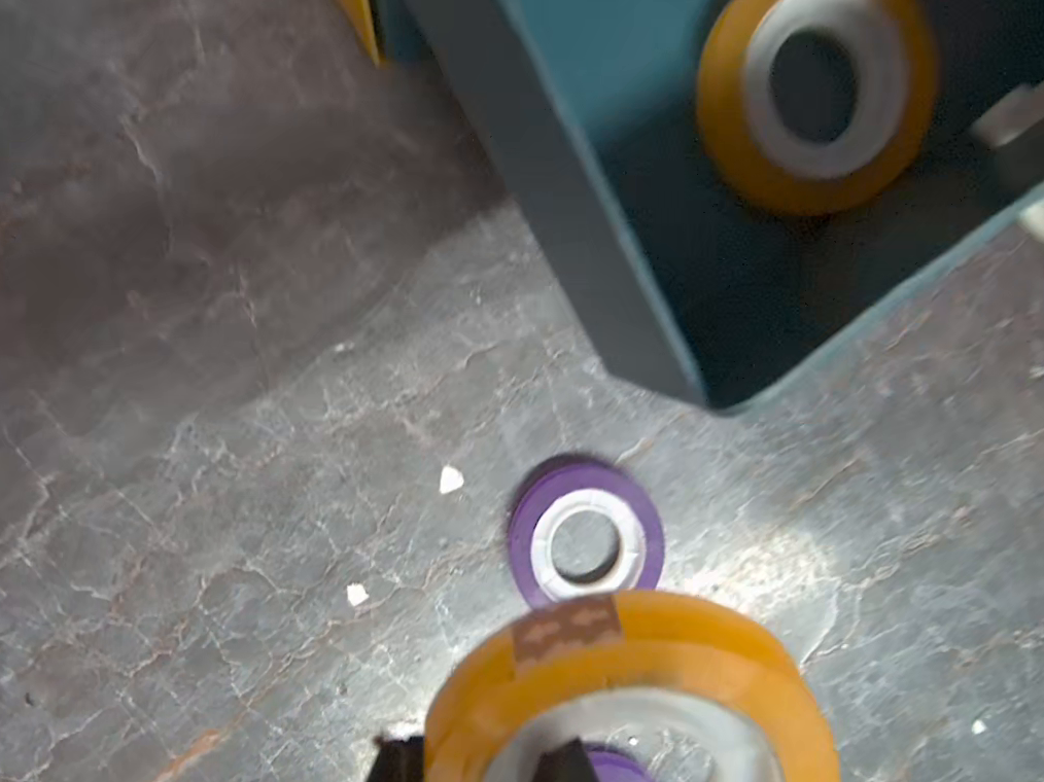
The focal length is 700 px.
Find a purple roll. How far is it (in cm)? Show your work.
Pixel: (572, 490)
Endpoints: (507, 543), (658, 516)
Size in the image = sqrt((658 - 507)^2 + (543 - 516)^2) = 153 px
Actual size ≈ 5.2 cm
Distance = focal length * actual size / size in the image = 700 * 5.2 / 153 = 23.8 cm
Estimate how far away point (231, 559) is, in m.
0.233
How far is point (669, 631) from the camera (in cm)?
7.8
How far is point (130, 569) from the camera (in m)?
0.231
